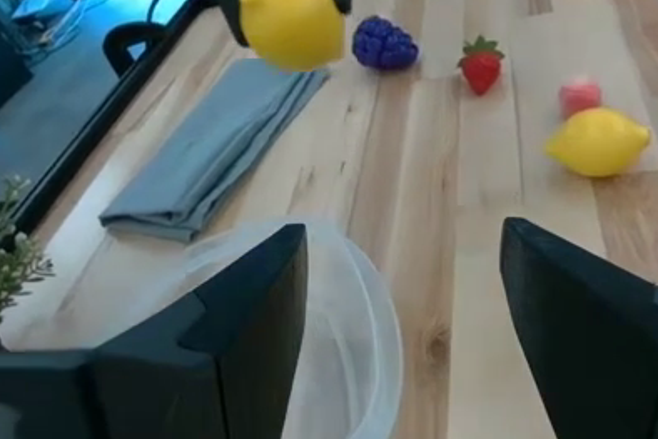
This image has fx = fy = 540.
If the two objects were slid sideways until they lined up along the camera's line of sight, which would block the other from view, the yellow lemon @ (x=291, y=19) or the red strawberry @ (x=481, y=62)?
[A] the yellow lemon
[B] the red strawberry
[A]
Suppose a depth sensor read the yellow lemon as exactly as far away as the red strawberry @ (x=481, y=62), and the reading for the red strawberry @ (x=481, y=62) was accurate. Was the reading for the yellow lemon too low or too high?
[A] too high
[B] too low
[A]
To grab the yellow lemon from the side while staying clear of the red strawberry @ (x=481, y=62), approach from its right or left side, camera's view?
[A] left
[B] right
[A]
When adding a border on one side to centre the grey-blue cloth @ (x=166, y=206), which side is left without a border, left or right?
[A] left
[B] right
[B]
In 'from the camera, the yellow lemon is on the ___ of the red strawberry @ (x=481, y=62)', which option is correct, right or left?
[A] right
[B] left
[B]
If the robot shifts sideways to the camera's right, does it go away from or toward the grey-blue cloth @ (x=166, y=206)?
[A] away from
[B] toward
[A]
